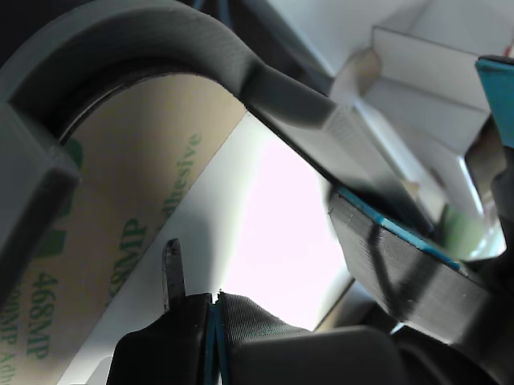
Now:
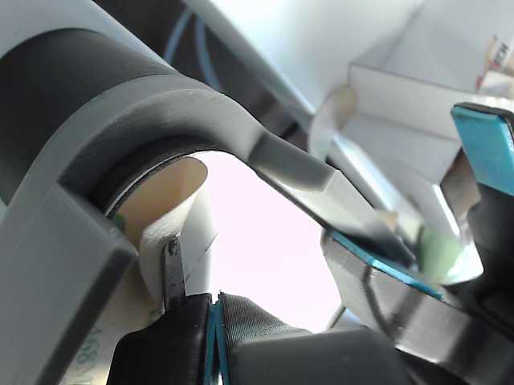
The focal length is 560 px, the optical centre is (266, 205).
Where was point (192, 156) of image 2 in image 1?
[168, 79]
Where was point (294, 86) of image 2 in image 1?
[313, 45]
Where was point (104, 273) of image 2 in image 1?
[38, 200]
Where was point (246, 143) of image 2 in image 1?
[239, 74]
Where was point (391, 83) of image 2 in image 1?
[416, 47]
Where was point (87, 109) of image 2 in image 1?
[52, 26]
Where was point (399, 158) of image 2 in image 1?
[423, 127]
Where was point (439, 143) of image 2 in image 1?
[466, 113]
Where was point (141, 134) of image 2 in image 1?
[109, 52]
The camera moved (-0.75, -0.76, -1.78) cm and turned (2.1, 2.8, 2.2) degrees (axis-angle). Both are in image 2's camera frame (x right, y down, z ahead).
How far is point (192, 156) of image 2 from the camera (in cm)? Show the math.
Match in image 1: (168, 79)
Lens distortion: too large to triangulate
Depth by eye ≈ 10.6 cm
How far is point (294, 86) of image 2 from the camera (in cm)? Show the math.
Match in image 1: (313, 45)
Lens distortion: too large to triangulate
Depth by eye ≈ 29.2 cm
